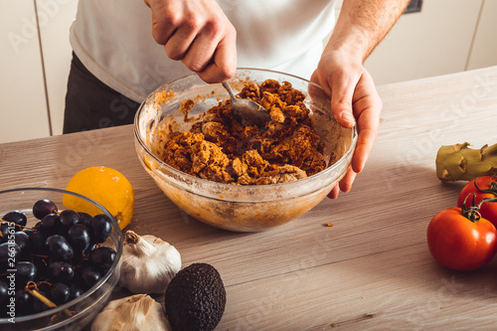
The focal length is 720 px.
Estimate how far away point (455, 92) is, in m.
1.134
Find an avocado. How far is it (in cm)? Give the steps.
Location: (195, 298)
Edge pixels: (185, 330), (207, 263)
Span in pixels = √((207 - 185)² + (330 - 263)²) = 71 px
Physical span ≈ 7.0 cm
Distance from the camera = focal length · physical span / span in pixels = 720 · 7.0 / 71 = 71.0 cm
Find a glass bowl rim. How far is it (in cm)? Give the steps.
Location: (229, 185)
Edge pixels: (133, 129), (354, 149)
Span in pixels = √((354 - 133)² + (149 - 129)²) = 222 px
Physical span ≈ 24.8 cm
Distance from the camera = focal length · physical span / span in pixels = 720 · 24.8 / 222 = 80.4 cm
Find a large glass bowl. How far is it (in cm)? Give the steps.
Location: (238, 196)
Edge pixels: (134, 132), (341, 176)
Span in pixels = √((341 - 134)² + (176 - 132)²) = 212 px
Physical span ≈ 23.7 cm
Distance from the camera = focal length · physical span / span in pixels = 720 · 23.7 / 212 = 80.5 cm
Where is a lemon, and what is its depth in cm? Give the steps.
Location: (101, 193)
Edge pixels: (68, 183), (133, 204)
Span in pixels = √((133 - 68)² + (204 - 183)²) = 68 px
Physical span ≈ 7.9 cm
Distance from the camera = focal length · physical span / span in pixels = 720 · 7.9 / 68 = 83.6 cm
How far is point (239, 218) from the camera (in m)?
0.798
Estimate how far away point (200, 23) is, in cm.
79.7
